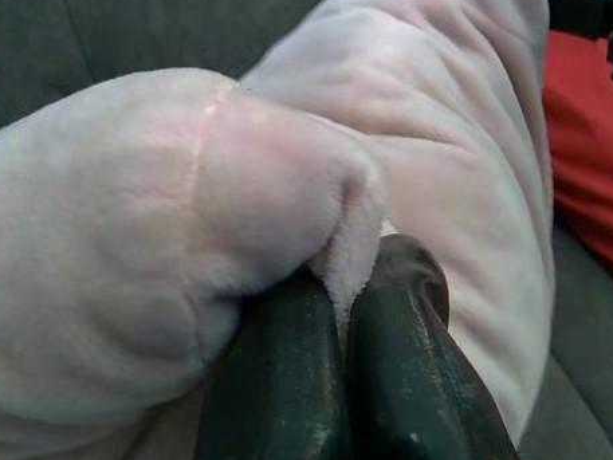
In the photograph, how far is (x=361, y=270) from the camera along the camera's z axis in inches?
2.87

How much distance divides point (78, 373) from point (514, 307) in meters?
0.105

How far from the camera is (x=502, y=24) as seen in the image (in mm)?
214

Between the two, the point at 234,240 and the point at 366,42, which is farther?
the point at 366,42

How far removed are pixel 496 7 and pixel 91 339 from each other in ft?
0.666

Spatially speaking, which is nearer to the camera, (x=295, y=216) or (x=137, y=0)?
(x=295, y=216)

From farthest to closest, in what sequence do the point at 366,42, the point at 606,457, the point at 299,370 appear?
the point at 606,457 > the point at 366,42 > the point at 299,370

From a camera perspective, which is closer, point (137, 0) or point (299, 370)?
point (299, 370)

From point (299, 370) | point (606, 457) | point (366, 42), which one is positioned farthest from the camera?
point (606, 457)

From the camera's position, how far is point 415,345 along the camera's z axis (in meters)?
0.064

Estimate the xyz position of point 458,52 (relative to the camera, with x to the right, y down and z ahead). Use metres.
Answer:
(0.054, -0.064, 0.198)

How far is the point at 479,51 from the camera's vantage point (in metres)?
0.204

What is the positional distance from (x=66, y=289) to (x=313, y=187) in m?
0.033

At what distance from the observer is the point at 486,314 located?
128mm

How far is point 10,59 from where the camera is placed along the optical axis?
47.8 cm

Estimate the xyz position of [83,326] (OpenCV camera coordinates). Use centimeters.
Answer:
(-2.8, 1.2, 6.6)

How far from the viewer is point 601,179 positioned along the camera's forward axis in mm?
663

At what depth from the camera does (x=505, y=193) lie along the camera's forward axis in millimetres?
155

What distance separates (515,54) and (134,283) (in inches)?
7.75

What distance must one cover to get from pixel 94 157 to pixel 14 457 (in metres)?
0.054

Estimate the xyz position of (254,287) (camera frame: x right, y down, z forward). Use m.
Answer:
(-0.007, 0.007, 0.070)

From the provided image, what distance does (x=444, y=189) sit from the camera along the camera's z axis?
14.1 centimetres

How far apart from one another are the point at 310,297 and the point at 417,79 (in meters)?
0.126
